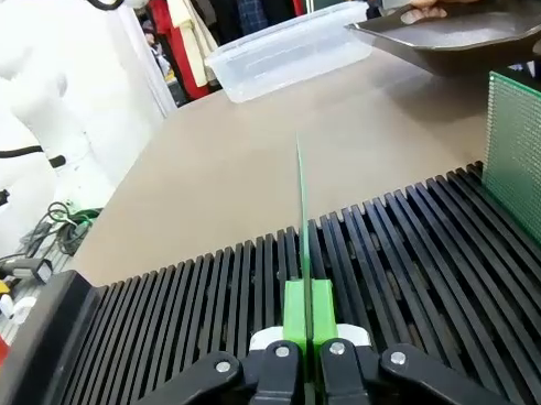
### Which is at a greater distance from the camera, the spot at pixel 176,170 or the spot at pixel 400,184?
spot at pixel 176,170

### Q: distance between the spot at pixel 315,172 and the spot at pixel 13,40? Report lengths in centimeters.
79.4

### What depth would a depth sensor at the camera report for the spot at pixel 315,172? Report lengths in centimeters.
36.4

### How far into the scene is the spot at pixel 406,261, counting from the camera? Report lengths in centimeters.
20.4

